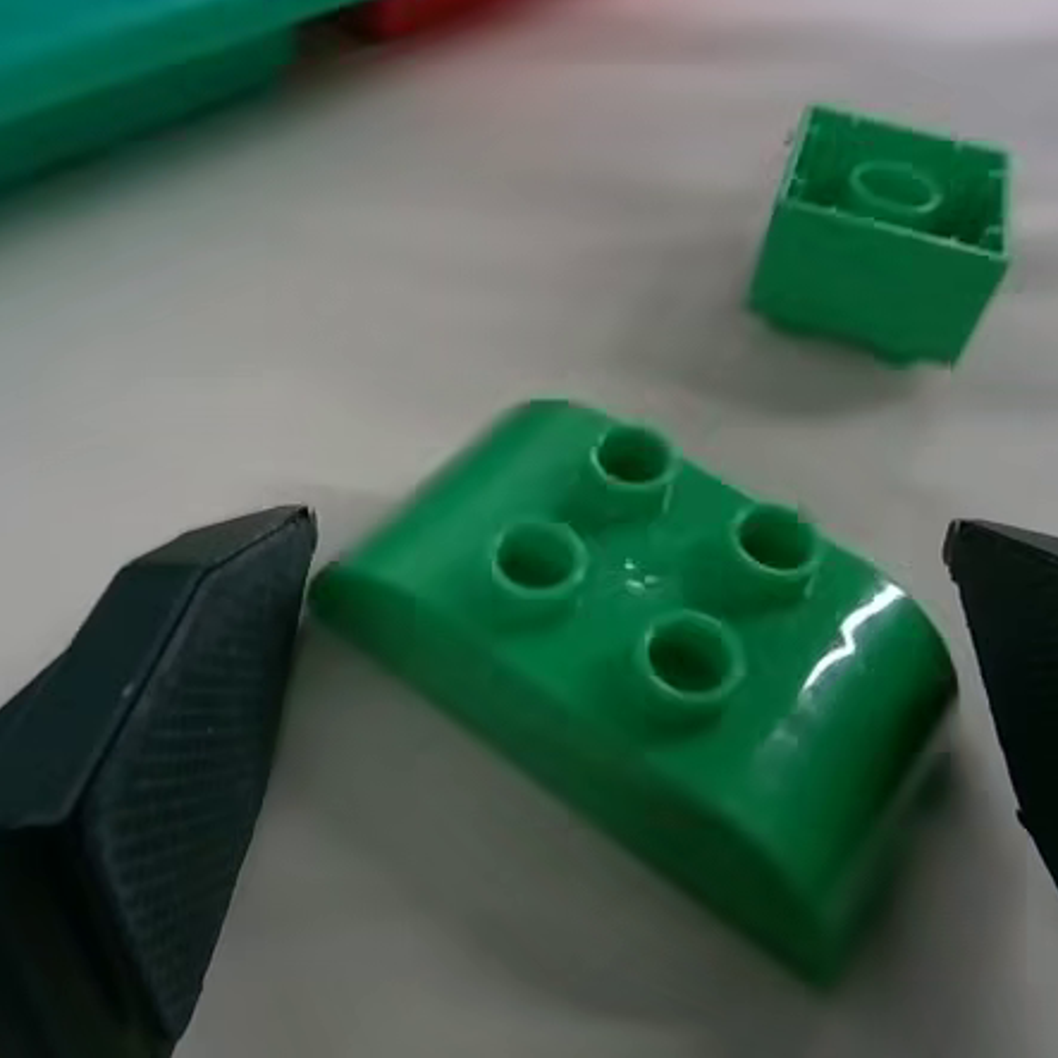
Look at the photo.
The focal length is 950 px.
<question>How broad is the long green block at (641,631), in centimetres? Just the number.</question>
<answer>3.6</answer>
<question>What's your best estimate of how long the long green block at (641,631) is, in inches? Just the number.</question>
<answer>2.3</answer>
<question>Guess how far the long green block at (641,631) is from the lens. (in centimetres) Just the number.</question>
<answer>8.9</answer>
